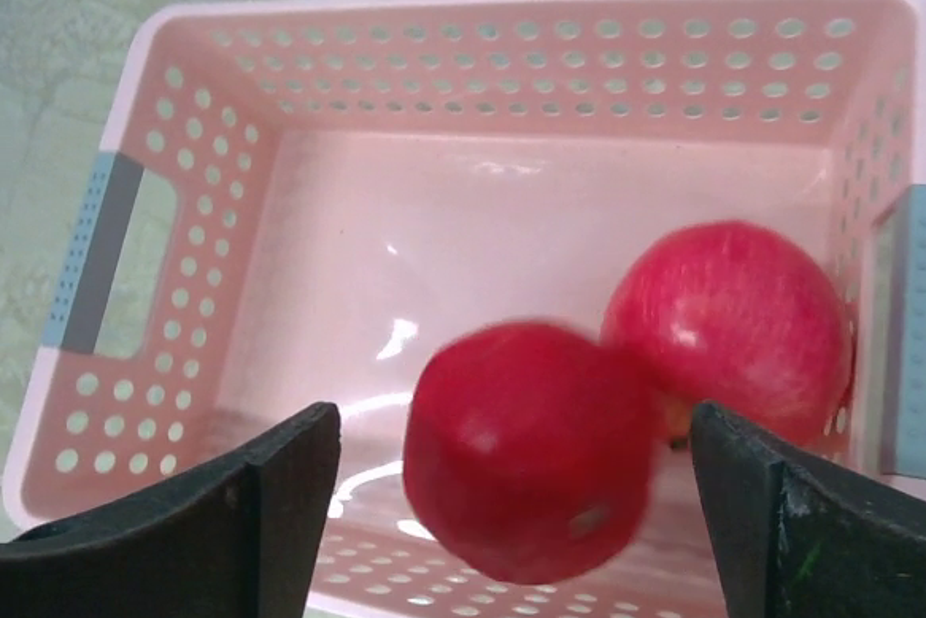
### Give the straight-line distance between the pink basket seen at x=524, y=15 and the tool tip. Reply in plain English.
Distance is 5.8 inches.

